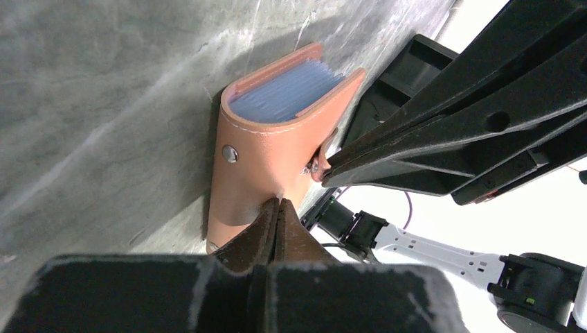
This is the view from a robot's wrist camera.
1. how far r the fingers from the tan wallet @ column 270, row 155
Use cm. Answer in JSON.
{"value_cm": 4.8}
